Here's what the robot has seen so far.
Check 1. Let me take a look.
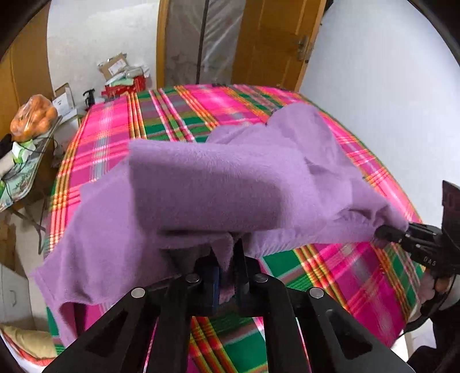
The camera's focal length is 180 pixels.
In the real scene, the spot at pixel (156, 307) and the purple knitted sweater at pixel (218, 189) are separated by 6.3 centimetres, point to point.
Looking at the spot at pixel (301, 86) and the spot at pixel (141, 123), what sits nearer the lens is the spot at pixel (141, 123).
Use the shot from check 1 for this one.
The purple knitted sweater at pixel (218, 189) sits 8.2 centimetres from the camera.
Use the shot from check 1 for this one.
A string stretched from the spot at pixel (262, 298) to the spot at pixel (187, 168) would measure 6.8 centimetres.
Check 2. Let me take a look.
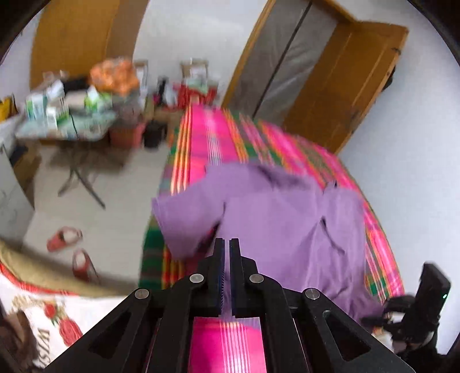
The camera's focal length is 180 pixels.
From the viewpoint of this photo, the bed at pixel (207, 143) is 41.2 centimetres away.
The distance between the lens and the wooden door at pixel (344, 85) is 102.2 centimetres.
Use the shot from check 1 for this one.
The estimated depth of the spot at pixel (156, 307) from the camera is 6.5 centimetres.
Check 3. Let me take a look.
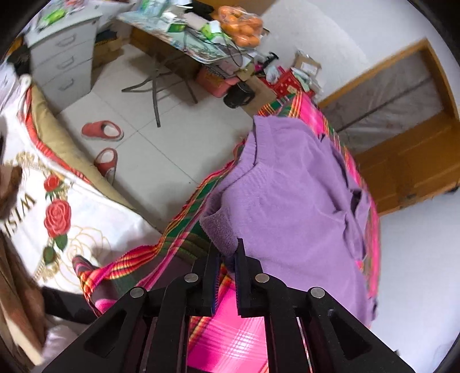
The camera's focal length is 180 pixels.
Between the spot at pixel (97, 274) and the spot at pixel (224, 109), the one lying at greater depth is the spot at pixel (224, 109).
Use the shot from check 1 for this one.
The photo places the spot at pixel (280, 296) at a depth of 6.4 centimetres.
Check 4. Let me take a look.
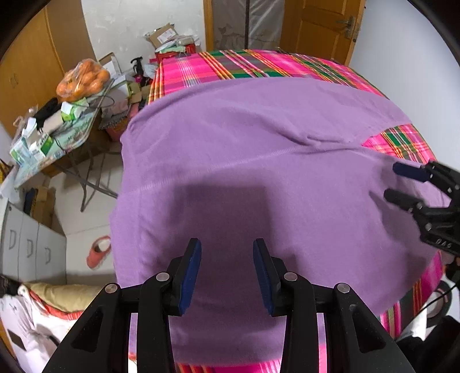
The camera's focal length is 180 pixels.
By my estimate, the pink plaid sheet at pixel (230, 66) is 34.1 centimetres from the camera.
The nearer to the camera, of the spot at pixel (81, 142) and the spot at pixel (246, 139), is the spot at pixel (246, 139).
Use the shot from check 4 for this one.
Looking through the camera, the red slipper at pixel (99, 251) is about 77.4 centimetres away.
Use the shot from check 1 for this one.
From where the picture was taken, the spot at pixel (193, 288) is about 7.2 centimetres away.
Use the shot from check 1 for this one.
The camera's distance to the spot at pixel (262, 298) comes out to 7.1 centimetres.
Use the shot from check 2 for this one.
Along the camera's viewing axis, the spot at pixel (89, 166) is 102.1 centimetres out.
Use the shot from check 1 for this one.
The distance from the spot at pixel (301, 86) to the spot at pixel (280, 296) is 150.9 centimetres.
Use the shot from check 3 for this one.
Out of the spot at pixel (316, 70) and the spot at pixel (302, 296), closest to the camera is the spot at pixel (302, 296).
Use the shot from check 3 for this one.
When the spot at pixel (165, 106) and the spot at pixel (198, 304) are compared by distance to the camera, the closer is the spot at pixel (198, 304).
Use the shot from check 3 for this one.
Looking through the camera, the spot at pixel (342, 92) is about 114.8 centimetres away.
